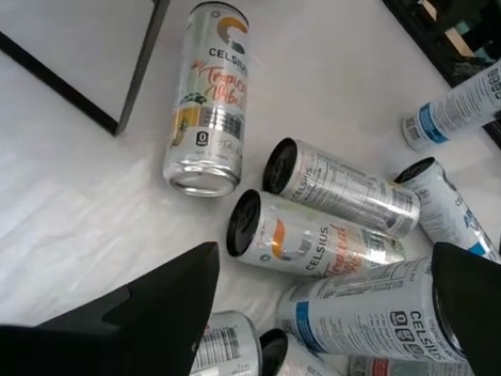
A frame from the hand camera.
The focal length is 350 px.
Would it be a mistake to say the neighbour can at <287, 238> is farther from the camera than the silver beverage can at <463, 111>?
yes
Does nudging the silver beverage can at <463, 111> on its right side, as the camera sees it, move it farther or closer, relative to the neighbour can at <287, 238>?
closer
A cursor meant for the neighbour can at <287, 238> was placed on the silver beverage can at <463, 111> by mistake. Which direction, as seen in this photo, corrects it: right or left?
left
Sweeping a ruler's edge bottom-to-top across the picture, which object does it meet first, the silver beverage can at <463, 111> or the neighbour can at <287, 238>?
the neighbour can
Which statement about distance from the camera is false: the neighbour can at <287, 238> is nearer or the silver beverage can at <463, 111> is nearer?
the silver beverage can is nearer
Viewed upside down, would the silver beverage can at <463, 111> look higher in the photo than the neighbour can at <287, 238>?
no
